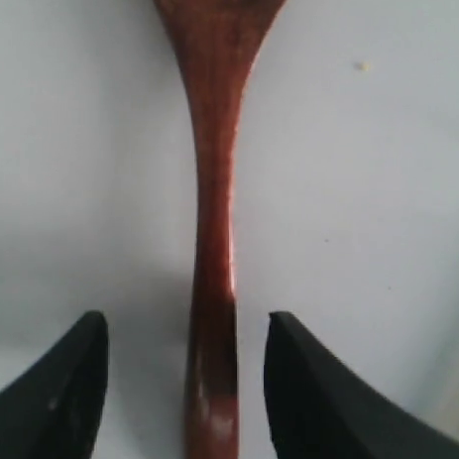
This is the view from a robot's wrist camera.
Input: How far would my fingertips travel in a straight line to get to the wooden spoon seen at 217,35 (centimeters)? Tell me briefly.
Output: About 7.3 centimeters from the wooden spoon seen at 217,35.
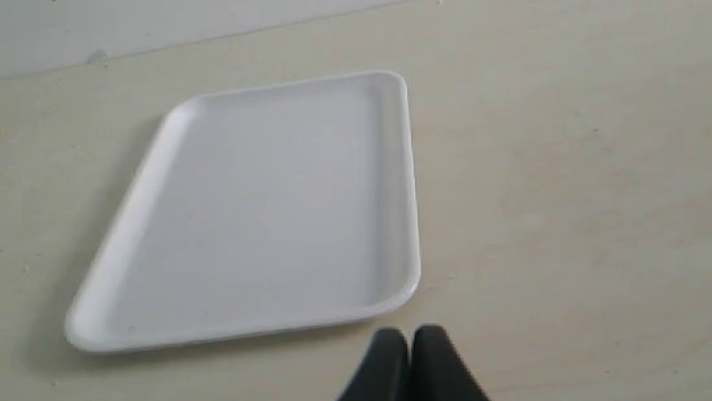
Input: How far would my fingertips travel in a straight line to get to the tray seen at 266,217 (centimeters)? Tell me briefly.
Output: About 30.4 centimeters from the tray seen at 266,217.
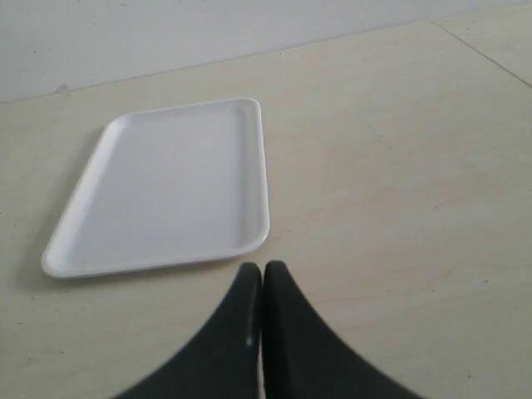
Input: How far would my fingertips travel in a straight line to get to the tray seen at 170,193 (centimeters)? Tell me briefly.
Output: About 30.2 centimeters from the tray seen at 170,193.
